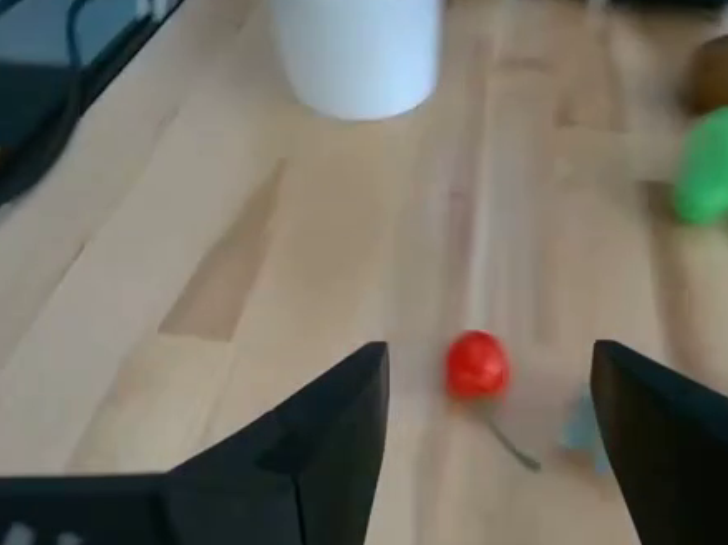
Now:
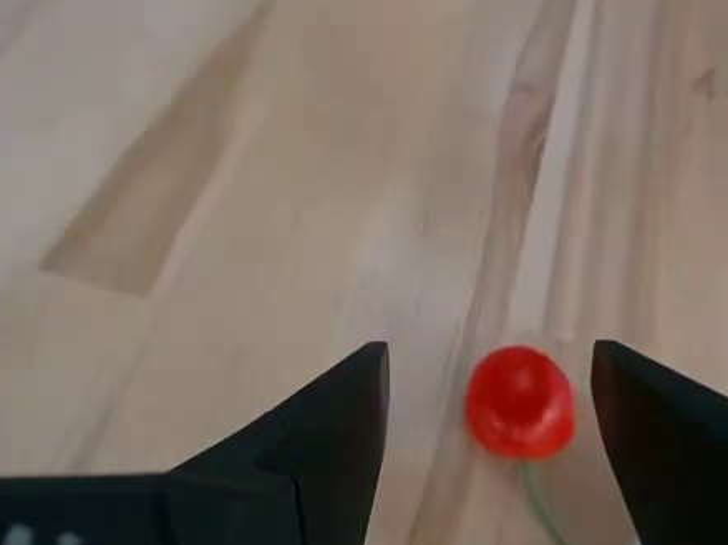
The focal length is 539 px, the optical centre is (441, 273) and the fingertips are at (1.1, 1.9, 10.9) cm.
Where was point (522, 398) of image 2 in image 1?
[479, 359]
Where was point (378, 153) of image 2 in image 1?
[365, 242]
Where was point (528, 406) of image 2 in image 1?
[483, 363]
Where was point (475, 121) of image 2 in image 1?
[426, 219]
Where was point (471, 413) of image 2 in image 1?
[450, 376]
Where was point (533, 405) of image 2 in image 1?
[486, 362]
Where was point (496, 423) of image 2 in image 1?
[464, 375]
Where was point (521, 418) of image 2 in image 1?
[479, 370]
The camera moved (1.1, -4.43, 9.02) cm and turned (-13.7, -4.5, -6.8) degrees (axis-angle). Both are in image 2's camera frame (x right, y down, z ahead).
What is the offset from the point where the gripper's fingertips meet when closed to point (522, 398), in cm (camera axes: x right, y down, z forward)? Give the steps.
Match in image 1: (479, 359)
Lens distortion: small
With the camera's turn undone = (479, 359) rotated by (13.7, 4.5, 6.8) degrees = (519, 236)
Shift in y = 236 - 398 = -162 px
Pixels from centre = 236 - 273 = -37 px
Depth = (focal length × move down - pixels from centre × move ahead) / shift = (539 × (-4.43) - (-37) × 9.02) / (-162) = (-2387.77 - (-333.74)) / (-162) = -2054.03 / (-162) = 12.7 cm
Right of the camera = (x - centre x) × depth / focal length = (522 - 441) × 12.7 / 539 = 1.9 cm
Down from the camera = (y - centre y) × depth / focal length = (398 - 273) × 12.7 / 539 = 2.9 cm
From the fingertips = (right, down, depth) - fingertips = (1.9, 2.9, 12.7) - (1.1, 1.9, 10.9) = (0.8, 1.0, 1.8) cm
Between the fingers? maybe
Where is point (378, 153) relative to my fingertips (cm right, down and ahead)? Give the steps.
Match in image 1: (365, 242)
Lens distortion: small
With the camera's turn undone = (365, 242) rotated by (13.7, 4.5, 6.8) degrees = (418, 103)
Shift in y = 103 - 153 = -50 px
Pixels from centre = 103 - 273 = -170 px
Depth = (focal length × move down - pixels from centre × move ahead) / shift = (539 × (-4.43) - (-170) × 9.02) / (-50) = (-2387.77 - (-1533.4)) / (-50) = -854.37 / (-50) = 17.1 cm
Right of the camera = (x - centre x) × depth / focal length = (378 - 441) × 17.1 / 539 = -2.0 cm
Down from the camera = (y - centre y) × depth / focal length = (153 - 273) × 17.1 / 539 = -3.8 cm
From the fingertips = (right, down, depth) - fingertips = (-2.0, -3.8, 17.1) - (1.1, 1.9, 10.9) = (-3.1, -5.7, 6.2) cm
Between the fingers? no
